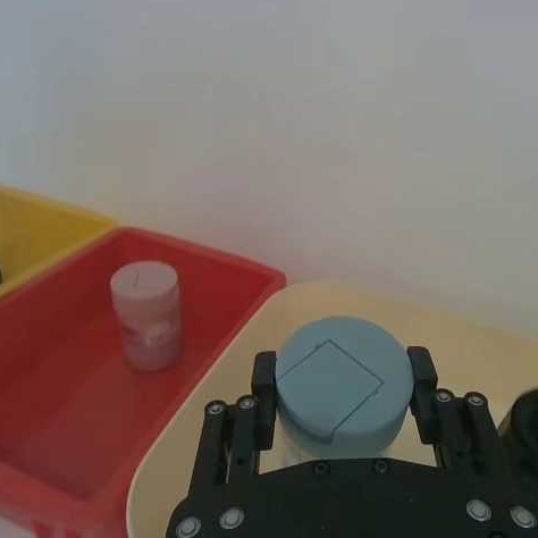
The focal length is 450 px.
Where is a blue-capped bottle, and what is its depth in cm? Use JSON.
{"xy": [337, 391], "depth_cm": 15.1}
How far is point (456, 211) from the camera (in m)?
0.38
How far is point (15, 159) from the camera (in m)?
0.55
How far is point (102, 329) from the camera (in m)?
0.41
